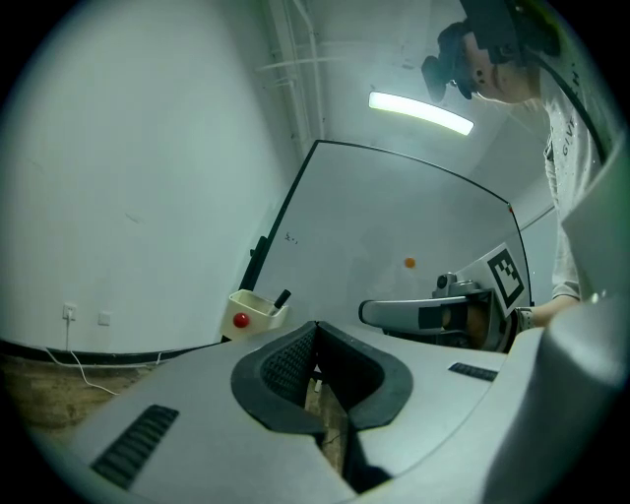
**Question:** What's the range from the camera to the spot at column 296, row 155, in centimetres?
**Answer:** About 239.7 cm.

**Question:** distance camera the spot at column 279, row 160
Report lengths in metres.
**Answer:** About 2.004 m.

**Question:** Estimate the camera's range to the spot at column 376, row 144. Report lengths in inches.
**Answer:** About 79.9 in.

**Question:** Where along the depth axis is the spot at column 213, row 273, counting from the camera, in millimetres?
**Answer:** About 1387 mm.

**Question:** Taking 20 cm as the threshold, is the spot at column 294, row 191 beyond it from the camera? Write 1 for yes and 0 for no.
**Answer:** 1

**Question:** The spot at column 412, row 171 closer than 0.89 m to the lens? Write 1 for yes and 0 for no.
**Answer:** 1

